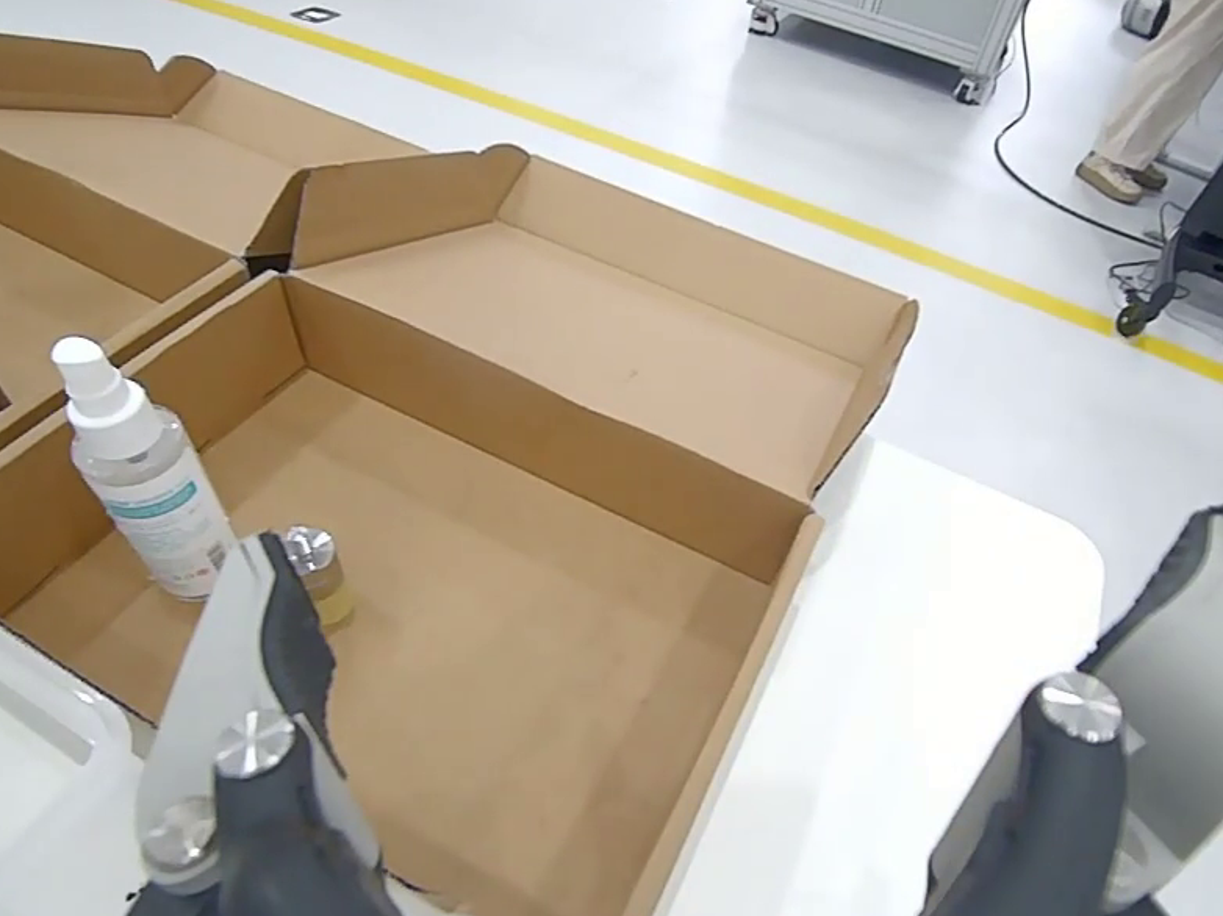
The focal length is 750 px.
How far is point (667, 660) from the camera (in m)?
0.364
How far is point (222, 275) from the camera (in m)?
0.394
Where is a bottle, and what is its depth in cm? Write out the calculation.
Pixel: (132, 449)
Edge pixels: (96, 492), (185, 432)
Span in pixels = √((185 − 96)² + (492 − 432)²) = 107 px
True span ≈ 4.0 cm
Distance = focal length × true span ÷ span in pixels = 750 × 4.0 ÷ 107 = 28.0 cm
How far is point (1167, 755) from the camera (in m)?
0.083
